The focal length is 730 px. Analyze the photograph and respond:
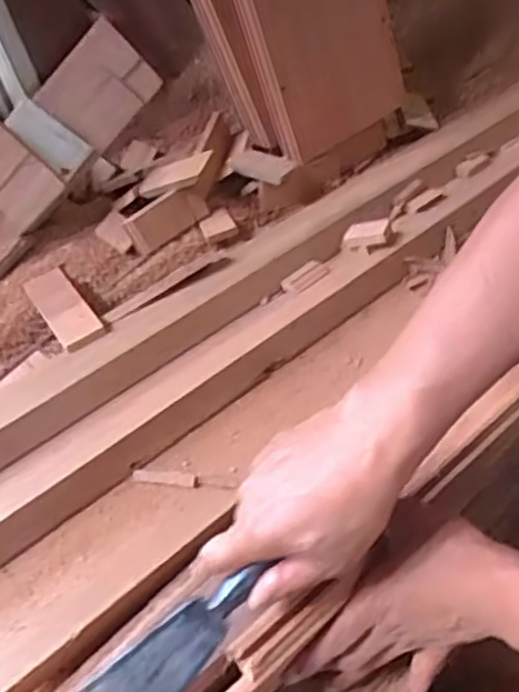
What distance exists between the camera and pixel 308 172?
3.161ft

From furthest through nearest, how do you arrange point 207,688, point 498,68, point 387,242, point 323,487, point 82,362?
point 498,68 > point 387,242 > point 82,362 > point 207,688 > point 323,487

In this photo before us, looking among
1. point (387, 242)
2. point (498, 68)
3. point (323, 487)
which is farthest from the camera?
point (498, 68)

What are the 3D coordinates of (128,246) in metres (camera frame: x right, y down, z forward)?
(-0.163, -0.124, 0.903)

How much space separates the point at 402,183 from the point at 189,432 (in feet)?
1.418

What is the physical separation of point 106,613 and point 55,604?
0.137 ft

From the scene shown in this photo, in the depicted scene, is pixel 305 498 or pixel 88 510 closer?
pixel 305 498

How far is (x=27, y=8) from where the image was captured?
3.324ft

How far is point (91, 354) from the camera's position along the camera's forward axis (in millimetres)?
753

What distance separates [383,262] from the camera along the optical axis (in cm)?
81.9

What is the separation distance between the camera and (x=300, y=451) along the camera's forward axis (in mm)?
455

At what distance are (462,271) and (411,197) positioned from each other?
501 mm

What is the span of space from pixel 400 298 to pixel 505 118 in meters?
0.369

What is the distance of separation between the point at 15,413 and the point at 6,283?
0.242 meters

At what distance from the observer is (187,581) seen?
611mm

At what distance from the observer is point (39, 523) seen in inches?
24.53

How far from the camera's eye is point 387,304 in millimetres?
815

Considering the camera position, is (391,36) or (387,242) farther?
(391,36)

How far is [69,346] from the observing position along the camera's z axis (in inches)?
30.63

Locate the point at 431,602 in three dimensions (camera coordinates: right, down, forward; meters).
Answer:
(0.114, 0.170, 0.481)

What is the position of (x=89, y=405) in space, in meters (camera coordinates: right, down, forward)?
(-0.166, 0.059, 0.709)

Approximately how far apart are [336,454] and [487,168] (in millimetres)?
637

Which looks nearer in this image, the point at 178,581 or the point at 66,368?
the point at 178,581
